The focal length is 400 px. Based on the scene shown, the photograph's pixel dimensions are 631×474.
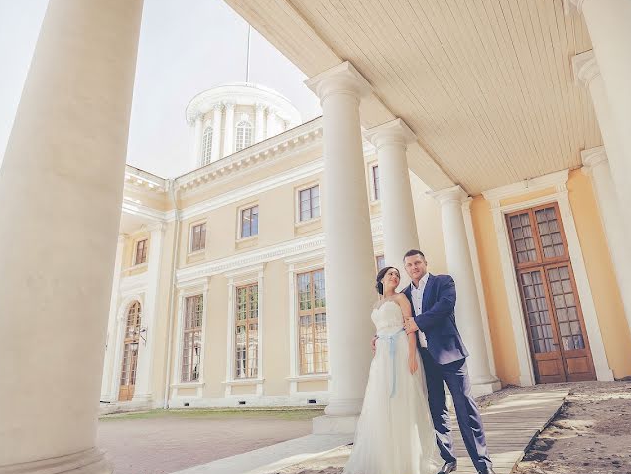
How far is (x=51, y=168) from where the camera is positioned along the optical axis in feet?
8.74

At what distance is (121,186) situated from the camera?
298cm

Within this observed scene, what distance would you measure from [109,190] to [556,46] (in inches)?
266

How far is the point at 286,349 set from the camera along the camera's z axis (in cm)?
1476

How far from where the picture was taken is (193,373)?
1736 centimetres

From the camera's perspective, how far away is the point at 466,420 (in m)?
2.84

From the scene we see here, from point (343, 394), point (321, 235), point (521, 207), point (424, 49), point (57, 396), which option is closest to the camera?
point (57, 396)

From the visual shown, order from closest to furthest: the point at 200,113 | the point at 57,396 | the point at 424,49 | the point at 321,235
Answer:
1. the point at 57,396
2. the point at 424,49
3. the point at 321,235
4. the point at 200,113

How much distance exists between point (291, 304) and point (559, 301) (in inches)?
348

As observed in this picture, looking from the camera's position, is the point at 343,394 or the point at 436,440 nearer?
the point at 436,440

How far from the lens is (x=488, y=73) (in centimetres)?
664

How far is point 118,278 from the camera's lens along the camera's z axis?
67.6ft

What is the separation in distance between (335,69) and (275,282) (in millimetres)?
10475

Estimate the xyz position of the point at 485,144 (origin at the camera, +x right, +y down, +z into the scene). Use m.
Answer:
(4.02, -2.17, 8.95)

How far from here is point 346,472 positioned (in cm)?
306

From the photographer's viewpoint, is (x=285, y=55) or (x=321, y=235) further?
(x=321, y=235)

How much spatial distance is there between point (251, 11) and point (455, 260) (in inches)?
306

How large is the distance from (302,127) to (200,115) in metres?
13.7

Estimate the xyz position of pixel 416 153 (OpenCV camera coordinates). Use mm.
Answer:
(2352, -1927, 8968)

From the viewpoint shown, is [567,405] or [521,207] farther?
[521,207]

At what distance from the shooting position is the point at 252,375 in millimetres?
15588

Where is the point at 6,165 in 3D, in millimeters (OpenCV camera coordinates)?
(-1900, -449, 2689)

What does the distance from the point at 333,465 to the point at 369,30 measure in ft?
18.3
